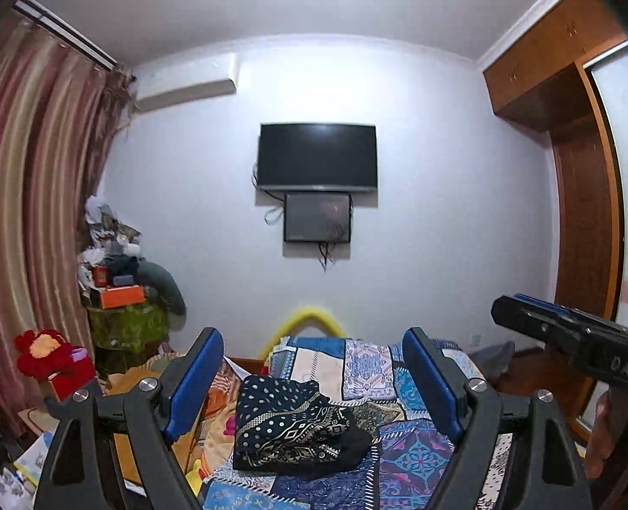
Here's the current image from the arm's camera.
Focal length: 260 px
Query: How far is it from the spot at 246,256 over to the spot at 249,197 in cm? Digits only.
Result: 38
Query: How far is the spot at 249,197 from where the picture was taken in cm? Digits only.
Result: 161
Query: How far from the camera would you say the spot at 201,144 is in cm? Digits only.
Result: 159
